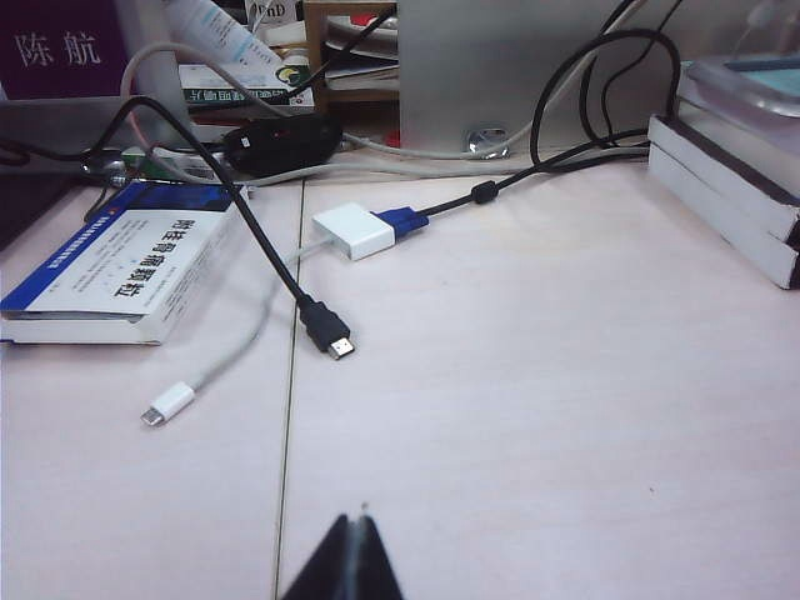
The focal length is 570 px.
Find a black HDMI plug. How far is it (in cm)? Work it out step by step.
Location: (326, 331)
Edge pixels: (311, 338), (338, 315)
Size in pixels = √((338 − 311)² + (338 − 315)²) = 35 px
Physical size ≈ 2.1 cm
Depth = focal length × physical size / size in pixels = 570 × 2.1 / 35 = 34.2 cm
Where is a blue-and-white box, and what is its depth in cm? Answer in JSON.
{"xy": [120, 263], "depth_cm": 37.6}
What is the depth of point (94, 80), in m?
0.502
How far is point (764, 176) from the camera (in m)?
0.415
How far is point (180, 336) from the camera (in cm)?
34.8
